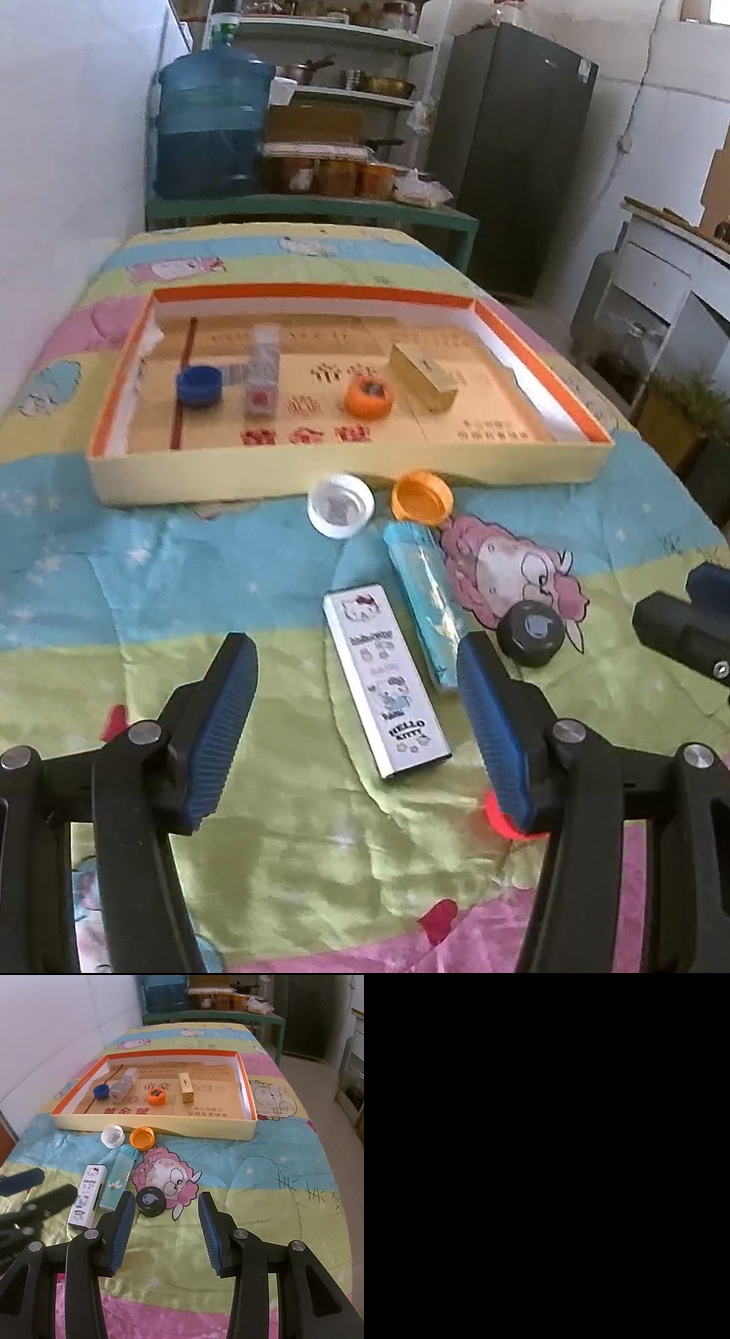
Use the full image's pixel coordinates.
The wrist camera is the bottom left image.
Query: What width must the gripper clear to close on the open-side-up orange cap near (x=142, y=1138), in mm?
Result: 32 mm
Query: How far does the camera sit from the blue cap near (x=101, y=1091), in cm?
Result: 32.4 cm
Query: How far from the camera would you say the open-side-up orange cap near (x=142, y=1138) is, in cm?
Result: 24.5 cm
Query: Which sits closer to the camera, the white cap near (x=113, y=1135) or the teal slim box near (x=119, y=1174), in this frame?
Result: The teal slim box
